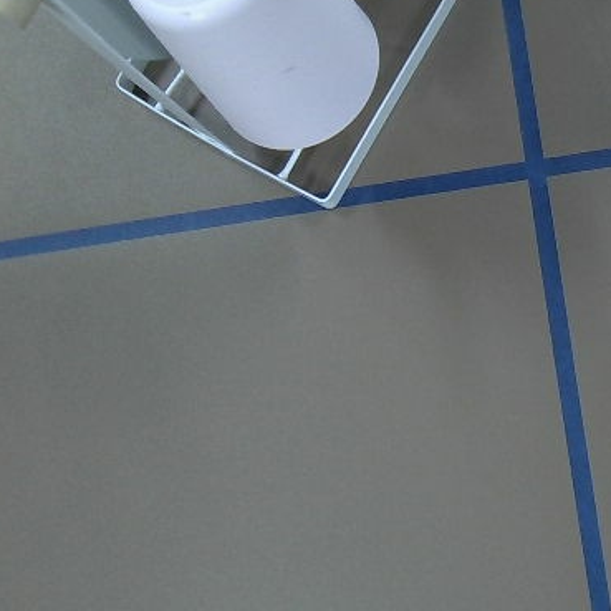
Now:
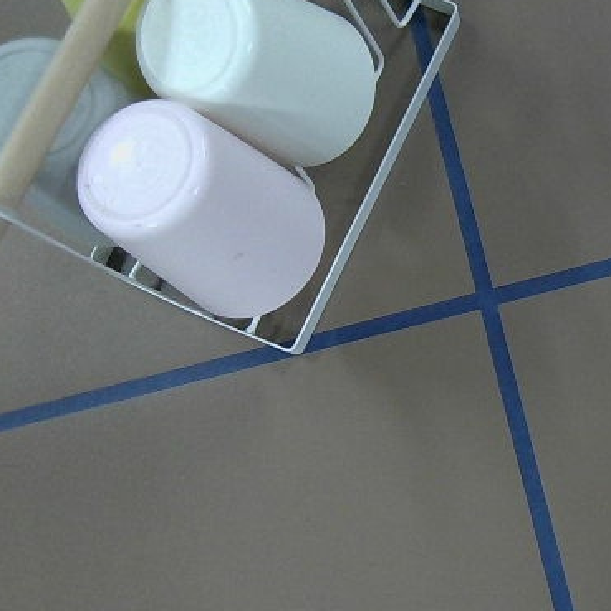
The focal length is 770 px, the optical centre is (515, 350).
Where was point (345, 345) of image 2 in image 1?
[382, 203]
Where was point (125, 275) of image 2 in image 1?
[152, 104]
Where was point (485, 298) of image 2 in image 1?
[535, 169]
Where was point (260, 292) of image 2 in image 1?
[306, 119]
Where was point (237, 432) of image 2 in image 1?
[261, 284]
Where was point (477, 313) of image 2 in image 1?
[525, 183]
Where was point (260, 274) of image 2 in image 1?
[309, 96]
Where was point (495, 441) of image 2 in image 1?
[531, 319]
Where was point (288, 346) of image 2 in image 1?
[322, 198]
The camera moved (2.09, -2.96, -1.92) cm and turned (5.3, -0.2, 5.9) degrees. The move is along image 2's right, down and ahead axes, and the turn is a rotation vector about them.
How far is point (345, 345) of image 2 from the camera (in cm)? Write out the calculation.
Match in image 1: (382, 203)
Lens distortion: small
With the camera's turn undone = (382, 203) rotated by (-5.3, 0.2, -5.9) degrees = (376, 290)
Parallax in y = 290 - 345 = -55 px
Pixels from centre = 290 - 350 = -60 px
Depth = (focal length × move down - pixels from centre × move ahead) / parallax = (770 × (-2.96) - (-60) × (-1.92)) / (-55) = (-2279.2 - 115.2) / (-55) = -2394.4 / (-55) = 43.5 cm
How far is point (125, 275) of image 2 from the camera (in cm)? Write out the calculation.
Match in image 1: (152, 104)
Lens distortion: small
With the camera's turn undone = (152, 104) rotated by (-5.3, 0.2, -5.9) degrees = (144, 218)
Parallax in y = 218 - 275 = -57 px
Pixels from centre = 218 - 350 = -132 px
Depth = (focal length × move down - pixels from centre × move ahead) / parallax = (770 × (-2.96) - (-132) × (-1.92)) / (-57) = (-2279.2 - 253.44) / (-57) = -2532.64 / (-57) = 44.4 cm
